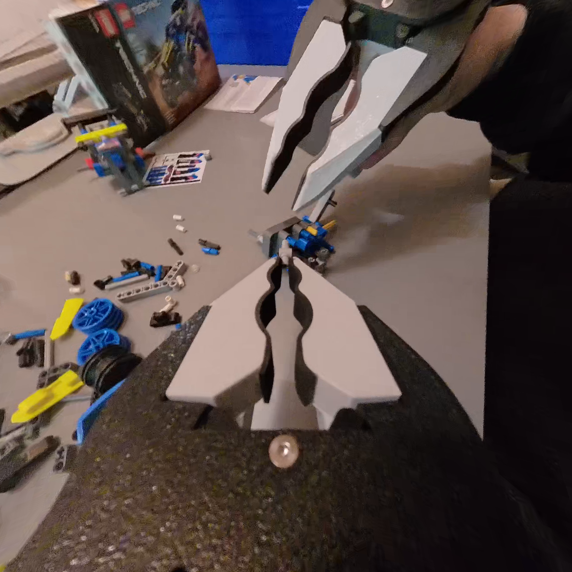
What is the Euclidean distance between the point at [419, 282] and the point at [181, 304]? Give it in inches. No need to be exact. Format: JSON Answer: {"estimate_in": 8}
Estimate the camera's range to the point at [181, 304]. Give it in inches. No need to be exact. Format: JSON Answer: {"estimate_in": 8}
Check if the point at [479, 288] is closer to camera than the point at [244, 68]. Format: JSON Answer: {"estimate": true}
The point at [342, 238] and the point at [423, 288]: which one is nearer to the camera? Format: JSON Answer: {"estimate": "point at [423, 288]"}
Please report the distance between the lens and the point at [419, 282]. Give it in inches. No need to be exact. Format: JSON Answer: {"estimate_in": 8}
